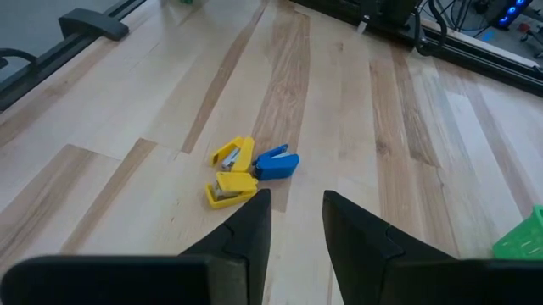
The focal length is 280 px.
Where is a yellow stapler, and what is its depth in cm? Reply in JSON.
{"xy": [232, 191], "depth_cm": 20.4}
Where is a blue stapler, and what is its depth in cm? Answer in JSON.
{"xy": [276, 163], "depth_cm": 23.1}
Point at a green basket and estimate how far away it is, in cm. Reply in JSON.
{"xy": [519, 246], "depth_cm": 23.1}
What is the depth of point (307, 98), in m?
0.325
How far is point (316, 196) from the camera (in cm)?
24.3
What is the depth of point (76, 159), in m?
0.203
